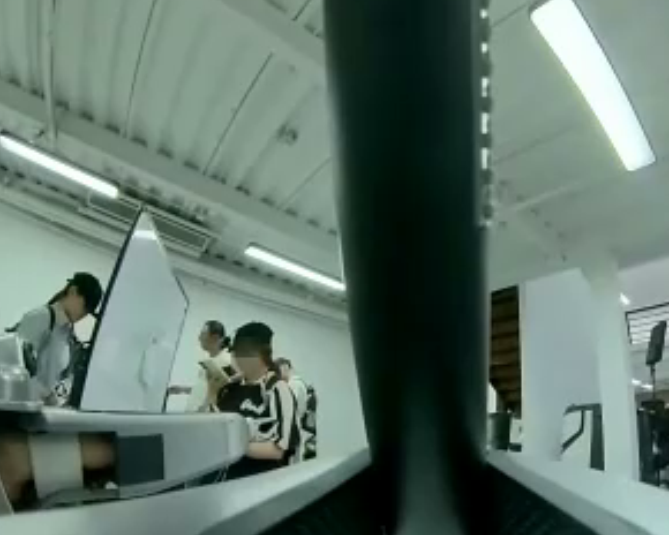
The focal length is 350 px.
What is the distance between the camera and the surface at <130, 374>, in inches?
53.6 in

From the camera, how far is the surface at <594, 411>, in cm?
226.2 cm

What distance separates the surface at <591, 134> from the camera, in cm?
169.2 cm

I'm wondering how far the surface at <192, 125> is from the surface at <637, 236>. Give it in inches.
139.0 in

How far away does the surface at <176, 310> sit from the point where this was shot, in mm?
2015 mm

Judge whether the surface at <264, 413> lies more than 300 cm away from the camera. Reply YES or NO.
NO

